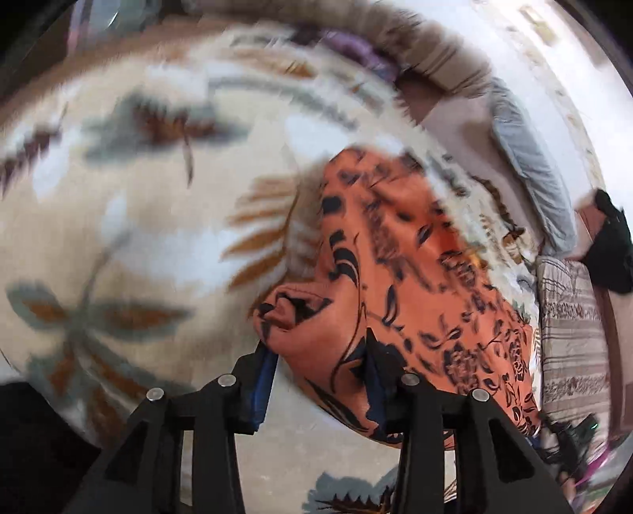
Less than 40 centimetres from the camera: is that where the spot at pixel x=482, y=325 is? Yes.
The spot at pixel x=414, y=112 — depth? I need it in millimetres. Roughly 491 millimetres.
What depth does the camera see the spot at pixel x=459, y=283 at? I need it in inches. Roughly 9.9 inches.
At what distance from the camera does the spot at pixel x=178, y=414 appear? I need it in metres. Roughly 0.062 metres.
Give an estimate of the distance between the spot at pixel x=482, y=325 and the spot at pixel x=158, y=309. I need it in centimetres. Roughly 32.3 centimetres.
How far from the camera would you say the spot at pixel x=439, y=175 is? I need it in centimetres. Roughly 42.6 centimetres.
